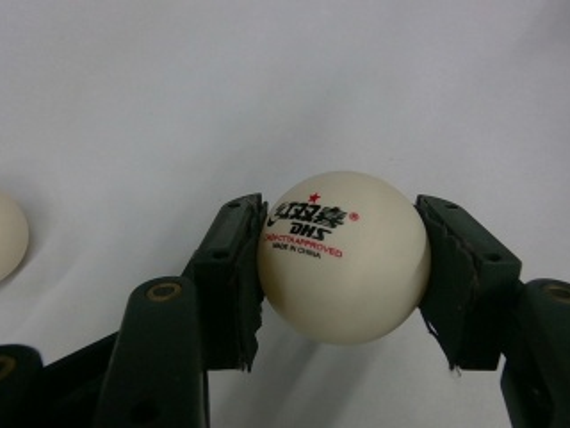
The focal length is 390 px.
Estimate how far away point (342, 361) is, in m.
0.141
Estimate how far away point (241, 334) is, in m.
0.071
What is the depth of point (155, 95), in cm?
17.6
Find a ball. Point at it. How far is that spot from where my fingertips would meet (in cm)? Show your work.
Where the fingertips would meet: pixel (335, 239), depth ≈ 11.4 cm
Ball: pixel (341, 257), depth ≈ 6.7 cm
Ahead = object depth - fingertip depth = 6.7 - 11.4 = -4.7 cm
Right of the fingertips ≈ -0.3 cm
Down from the fingertips ≈ 0.0 cm
Straight-line distance = √(ahead² + right² + down²) = √((-4.7)² + (-0.3)² + 0.0²) = 4.7 cm
